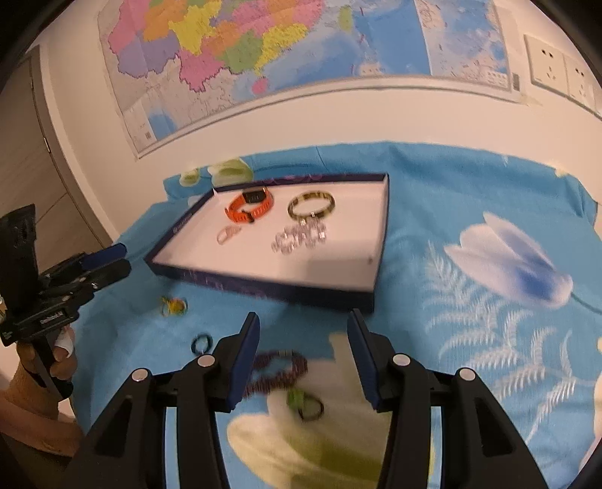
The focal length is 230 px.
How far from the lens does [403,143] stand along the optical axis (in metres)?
0.300

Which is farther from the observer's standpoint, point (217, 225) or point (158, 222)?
point (158, 222)

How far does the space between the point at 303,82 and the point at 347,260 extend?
294 mm

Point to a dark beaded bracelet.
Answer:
(277, 371)

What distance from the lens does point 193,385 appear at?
60 mm

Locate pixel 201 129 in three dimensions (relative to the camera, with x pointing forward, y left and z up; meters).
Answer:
(0.413, 0.221, 0.286)

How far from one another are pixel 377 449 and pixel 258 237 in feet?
0.822

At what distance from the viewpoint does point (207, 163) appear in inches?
18.76

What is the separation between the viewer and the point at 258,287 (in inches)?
7.69

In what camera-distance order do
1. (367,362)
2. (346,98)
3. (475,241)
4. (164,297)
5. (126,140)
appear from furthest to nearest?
(126,140) > (346,98) > (164,297) > (475,241) > (367,362)

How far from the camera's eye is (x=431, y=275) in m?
0.179

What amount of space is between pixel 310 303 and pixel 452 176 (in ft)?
0.950

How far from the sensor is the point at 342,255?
22.3 cm

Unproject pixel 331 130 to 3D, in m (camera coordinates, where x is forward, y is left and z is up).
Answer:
(0.336, -0.048, 0.215)

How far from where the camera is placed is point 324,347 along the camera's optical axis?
16.1 cm

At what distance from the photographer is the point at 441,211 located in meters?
0.231

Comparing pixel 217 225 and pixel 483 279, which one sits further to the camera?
pixel 217 225

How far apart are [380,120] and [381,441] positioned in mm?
385
